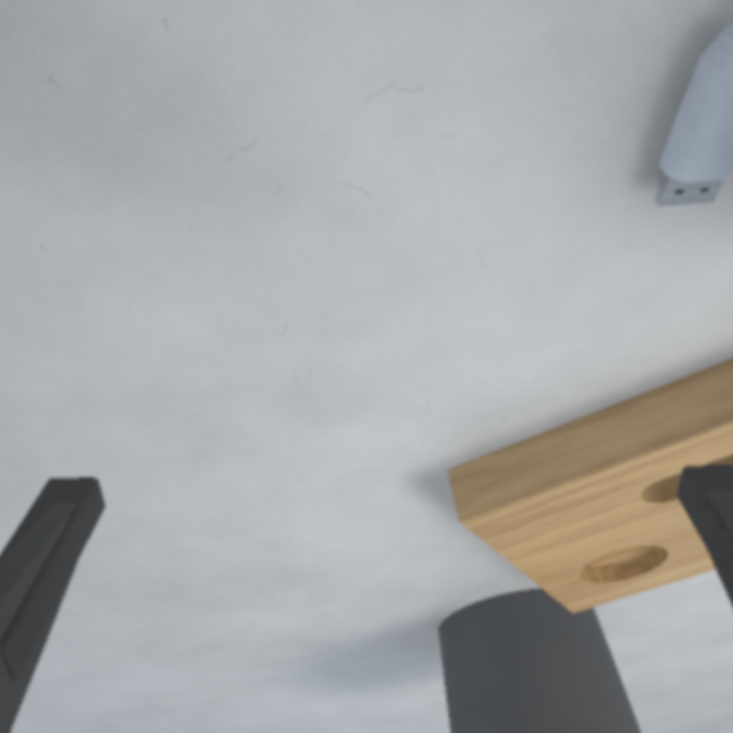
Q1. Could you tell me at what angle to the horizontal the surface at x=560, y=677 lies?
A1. About 87 deg

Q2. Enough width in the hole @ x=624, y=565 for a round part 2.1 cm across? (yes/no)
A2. Yes

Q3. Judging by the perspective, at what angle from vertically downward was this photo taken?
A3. About 52 deg

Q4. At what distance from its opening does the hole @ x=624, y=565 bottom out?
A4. About 0.8 cm

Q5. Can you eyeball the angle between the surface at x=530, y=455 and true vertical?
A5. About 0 deg

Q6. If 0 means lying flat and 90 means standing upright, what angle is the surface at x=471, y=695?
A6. About 87 deg

